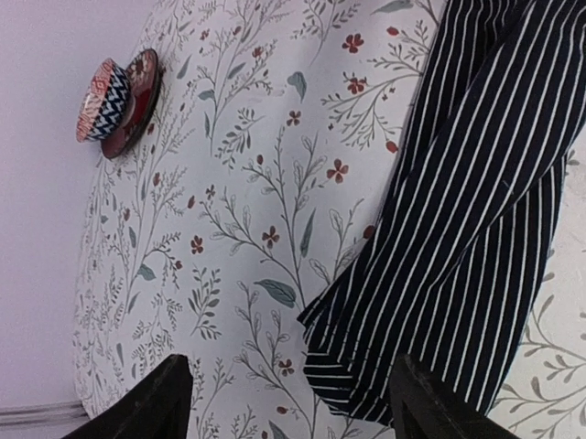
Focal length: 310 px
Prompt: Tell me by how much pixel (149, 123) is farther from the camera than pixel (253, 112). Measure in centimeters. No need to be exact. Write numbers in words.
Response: Eleven centimetres

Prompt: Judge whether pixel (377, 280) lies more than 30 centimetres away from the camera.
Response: Nope

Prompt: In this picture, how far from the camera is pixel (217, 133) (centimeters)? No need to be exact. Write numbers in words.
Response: Twenty-six centimetres

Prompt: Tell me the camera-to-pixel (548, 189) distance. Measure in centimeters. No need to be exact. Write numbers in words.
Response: Eleven centimetres

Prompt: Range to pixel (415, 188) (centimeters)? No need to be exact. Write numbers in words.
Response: Fourteen centimetres

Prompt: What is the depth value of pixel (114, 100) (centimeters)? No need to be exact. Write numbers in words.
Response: Thirty-one centimetres

